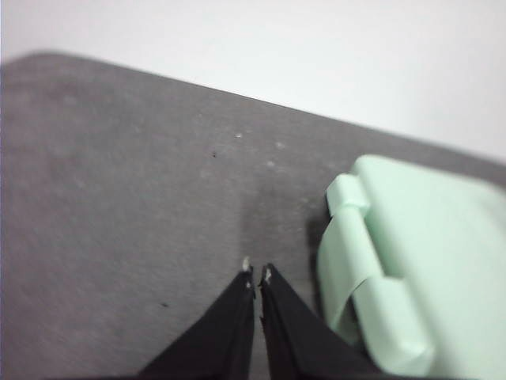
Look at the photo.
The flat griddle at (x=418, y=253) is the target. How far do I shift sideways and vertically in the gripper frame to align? Go 0.101 m to the right and 0.046 m down.
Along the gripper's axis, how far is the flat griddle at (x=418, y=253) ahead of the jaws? 0.086 m forward.
